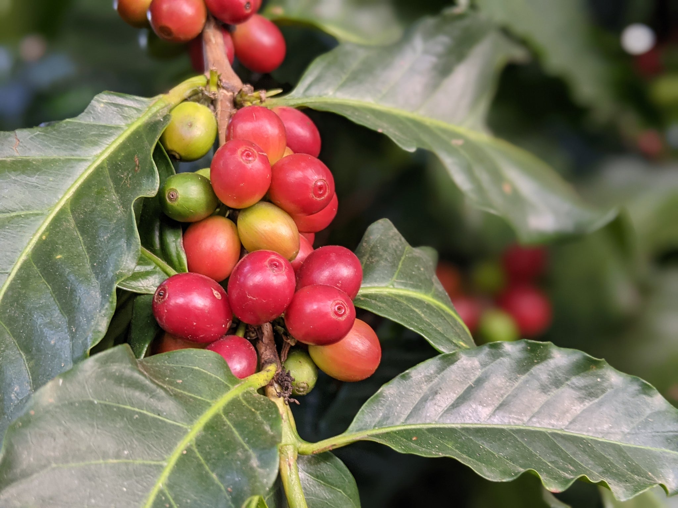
- width of the green coffee cherry at (190, 131) in centimetres? Round it. Format: JSON
- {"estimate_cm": 1}
- Measure the width of the cluster of coffee cherries at (260, 248) from the image. Give it in centimetres. Round it. Format: JSON
- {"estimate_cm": 3}
- how far apart the coffee cherry at (192, 307) and the green coffee cherry at (190, 131)
Give it in centimetres. Round it. Format: JSON
- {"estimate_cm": 4}
